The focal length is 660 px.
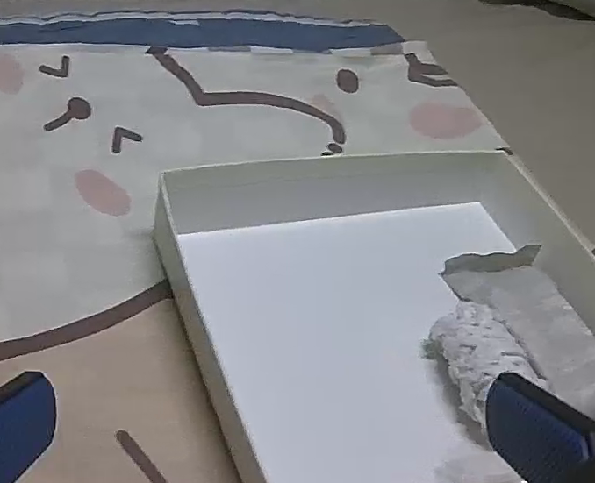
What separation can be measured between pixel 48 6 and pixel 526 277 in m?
0.508

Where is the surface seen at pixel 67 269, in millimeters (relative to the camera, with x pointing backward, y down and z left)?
(-372, 17, 136)

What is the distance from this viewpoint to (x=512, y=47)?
78.9 cm

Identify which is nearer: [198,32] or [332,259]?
[332,259]

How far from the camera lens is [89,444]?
296 mm

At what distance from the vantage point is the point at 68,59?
474 mm

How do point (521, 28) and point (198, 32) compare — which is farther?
point (521, 28)

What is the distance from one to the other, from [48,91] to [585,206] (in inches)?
18.81

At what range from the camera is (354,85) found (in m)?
0.587

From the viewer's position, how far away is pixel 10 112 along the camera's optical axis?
43.3 centimetres

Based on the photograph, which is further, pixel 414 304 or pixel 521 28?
pixel 521 28

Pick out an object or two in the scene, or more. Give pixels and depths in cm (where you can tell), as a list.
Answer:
- white box (176, 240)
- grey packet (545, 323): 40.6 cm
- cartoon-print sheet (62, 218): 39.9 cm

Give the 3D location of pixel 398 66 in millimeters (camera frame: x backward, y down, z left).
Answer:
(-611, -168, -98)

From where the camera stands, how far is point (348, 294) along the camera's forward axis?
0.411m

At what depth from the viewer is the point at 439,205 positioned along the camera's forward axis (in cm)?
49.7

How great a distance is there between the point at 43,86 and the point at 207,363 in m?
0.268

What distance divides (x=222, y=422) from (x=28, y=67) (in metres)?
0.314

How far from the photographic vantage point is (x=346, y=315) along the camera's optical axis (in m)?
0.397
